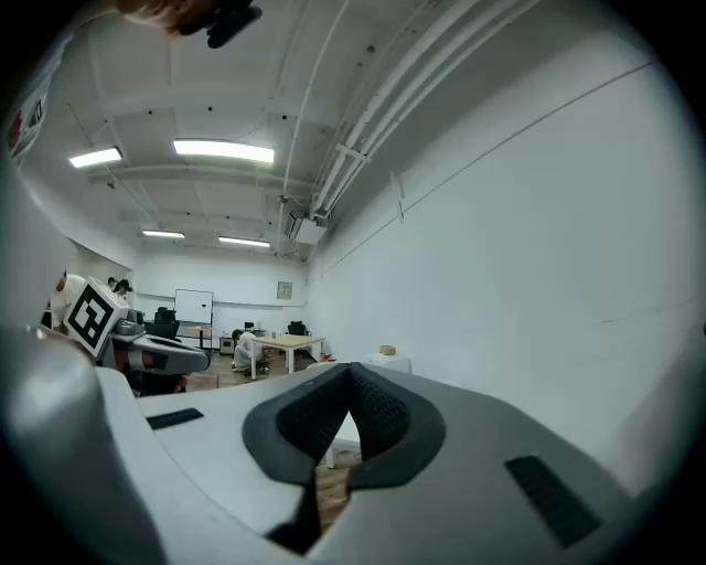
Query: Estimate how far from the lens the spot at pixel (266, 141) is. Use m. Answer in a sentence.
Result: The distance between the camera and the spot at pixel (266, 141) comes out to 1.92m.
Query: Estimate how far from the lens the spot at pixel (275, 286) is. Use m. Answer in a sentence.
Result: The distance between the camera and the spot at pixel (275, 286) comes out to 4.88m.
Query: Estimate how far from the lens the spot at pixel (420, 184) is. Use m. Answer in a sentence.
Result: The distance between the camera and the spot at pixel (420, 184) comes out to 1.38m.
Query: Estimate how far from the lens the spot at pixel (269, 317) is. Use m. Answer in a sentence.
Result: The distance between the camera and the spot at pixel (269, 317) comes out to 4.63m.
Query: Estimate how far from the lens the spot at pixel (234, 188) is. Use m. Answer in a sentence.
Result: The distance between the camera and the spot at pixel (234, 188) comes out to 2.63m.
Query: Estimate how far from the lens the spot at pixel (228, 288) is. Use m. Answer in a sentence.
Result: The distance between the camera and the spot at pixel (228, 288) comes out to 4.20m.
